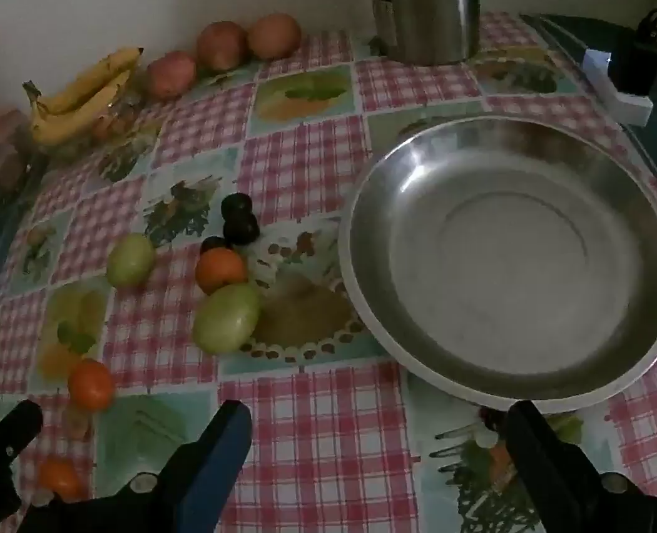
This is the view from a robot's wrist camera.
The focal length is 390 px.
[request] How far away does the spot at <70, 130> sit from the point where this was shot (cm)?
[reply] Approximately 44.8 cm
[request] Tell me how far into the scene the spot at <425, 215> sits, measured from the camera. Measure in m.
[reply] Approximately 0.277 m
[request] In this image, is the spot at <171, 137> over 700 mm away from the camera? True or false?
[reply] False
